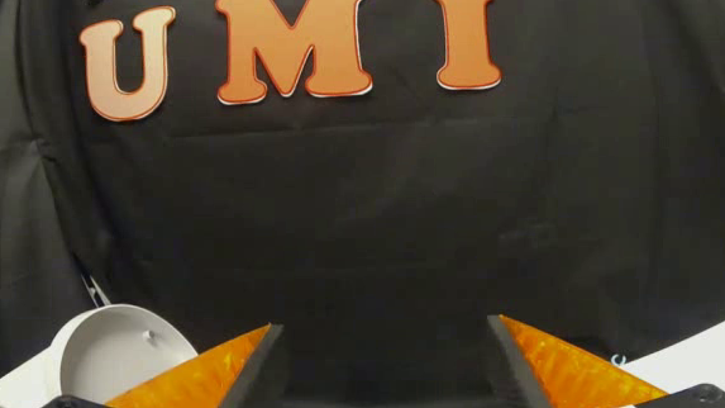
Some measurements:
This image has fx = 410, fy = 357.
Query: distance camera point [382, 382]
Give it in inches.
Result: 45.9 in.
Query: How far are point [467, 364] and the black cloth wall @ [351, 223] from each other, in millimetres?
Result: 607 mm.
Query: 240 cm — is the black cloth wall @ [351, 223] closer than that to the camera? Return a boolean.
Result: True
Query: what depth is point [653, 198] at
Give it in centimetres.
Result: 101.9 cm.
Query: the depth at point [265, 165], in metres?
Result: 1.008 m.
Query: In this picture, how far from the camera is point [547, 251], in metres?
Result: 1.049 m.
